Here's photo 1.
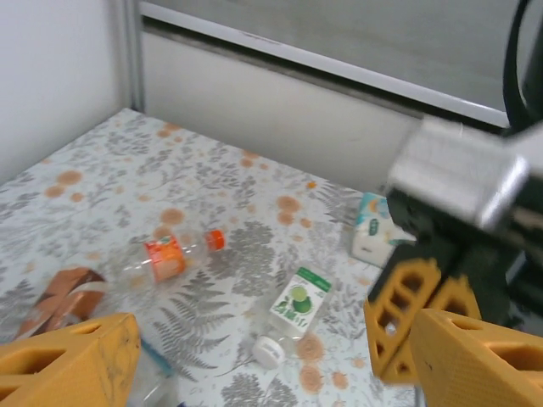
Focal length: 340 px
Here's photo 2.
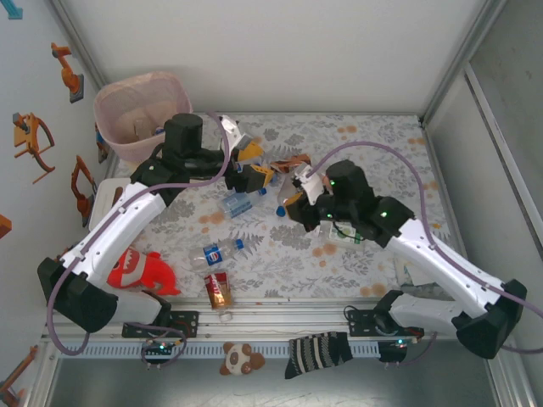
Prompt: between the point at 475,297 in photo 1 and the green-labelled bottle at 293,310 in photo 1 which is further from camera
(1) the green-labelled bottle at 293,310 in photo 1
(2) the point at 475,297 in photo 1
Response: (1)

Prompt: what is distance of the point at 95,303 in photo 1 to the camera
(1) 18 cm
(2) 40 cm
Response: (2)

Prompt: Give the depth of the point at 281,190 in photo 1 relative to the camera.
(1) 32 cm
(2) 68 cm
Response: (2)

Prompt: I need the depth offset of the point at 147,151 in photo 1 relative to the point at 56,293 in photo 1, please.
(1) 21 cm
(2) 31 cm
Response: (2)

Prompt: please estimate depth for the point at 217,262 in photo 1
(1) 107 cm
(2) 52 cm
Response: (2)

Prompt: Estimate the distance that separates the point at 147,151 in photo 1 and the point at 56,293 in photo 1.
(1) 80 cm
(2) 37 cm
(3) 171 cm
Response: (2)

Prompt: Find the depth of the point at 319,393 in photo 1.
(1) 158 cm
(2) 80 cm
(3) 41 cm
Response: (3)

